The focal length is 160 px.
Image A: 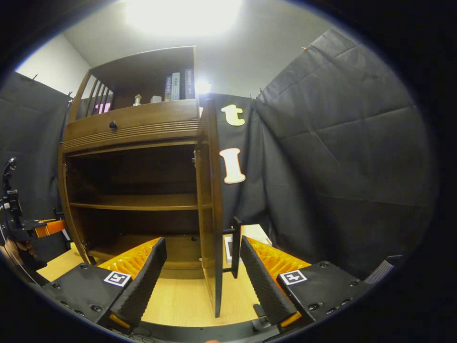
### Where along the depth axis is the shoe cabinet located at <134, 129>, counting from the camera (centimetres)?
40.5 centimeters.

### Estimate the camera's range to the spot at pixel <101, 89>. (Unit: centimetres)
56.6 centimeters.

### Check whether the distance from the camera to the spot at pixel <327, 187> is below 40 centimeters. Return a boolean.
False

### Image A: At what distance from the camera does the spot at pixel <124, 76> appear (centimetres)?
56.1 centimeters.

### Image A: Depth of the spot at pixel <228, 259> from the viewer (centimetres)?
61.9 centimeters.

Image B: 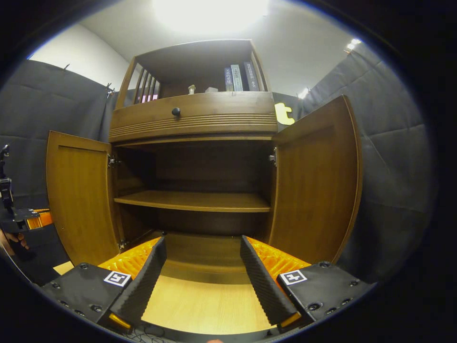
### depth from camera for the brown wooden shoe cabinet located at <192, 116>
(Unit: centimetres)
41.3 centimeters.

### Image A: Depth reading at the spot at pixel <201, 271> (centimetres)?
51.6 centimeters.

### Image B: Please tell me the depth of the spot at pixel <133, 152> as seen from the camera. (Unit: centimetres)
58.0 centimeters.

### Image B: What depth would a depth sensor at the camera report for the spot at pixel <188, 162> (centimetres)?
79.8 centimeters.

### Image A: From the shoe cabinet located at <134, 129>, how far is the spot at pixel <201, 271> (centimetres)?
67.5 centimeters.

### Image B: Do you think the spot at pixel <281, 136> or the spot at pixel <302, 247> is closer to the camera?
The spot at pixel <302, 247>.

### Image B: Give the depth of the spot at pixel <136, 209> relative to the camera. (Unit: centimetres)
59.3 centimeters.

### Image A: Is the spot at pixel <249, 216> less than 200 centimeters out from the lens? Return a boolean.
True

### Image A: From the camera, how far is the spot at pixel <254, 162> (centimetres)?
130.6 centimeters.

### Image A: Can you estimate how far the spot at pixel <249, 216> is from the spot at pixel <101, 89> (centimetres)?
153.5 centimeters.

